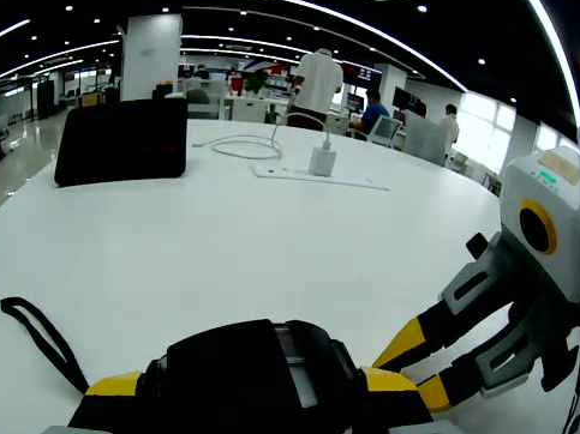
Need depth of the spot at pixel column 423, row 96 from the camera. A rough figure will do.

The distance from the camera to the spot at pixel column 423, row 96 is 5.8 m.

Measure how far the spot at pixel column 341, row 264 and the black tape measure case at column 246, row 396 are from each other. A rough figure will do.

Taking depth into account, the spot at pixel column 341, row 264 and the black tape measure case at column 246, row 396 are 0.2 m apart.

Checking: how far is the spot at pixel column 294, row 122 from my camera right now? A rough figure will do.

From where the picture was taken, the spot at pixel column 294, row 122 is about 3.0 m away.

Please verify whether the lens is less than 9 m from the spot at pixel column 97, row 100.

yes

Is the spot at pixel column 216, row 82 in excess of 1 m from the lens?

yes

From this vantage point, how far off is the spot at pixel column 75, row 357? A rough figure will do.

The distance between the lens and the spot at pixel column 75, row 357 is 0.1 m.

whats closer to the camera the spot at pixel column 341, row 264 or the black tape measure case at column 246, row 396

In the depth comparison of the spot at pixel column 341, row 264 and the black tape measure case at column 246, row 396, the closer one is the black tape measure case at column 246, row 396.

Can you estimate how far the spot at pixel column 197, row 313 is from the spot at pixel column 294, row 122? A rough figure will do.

Going straight from the spot at pixel column 294, row 122 to the spot at pixel column 197, row 313 covers 3.1 m.

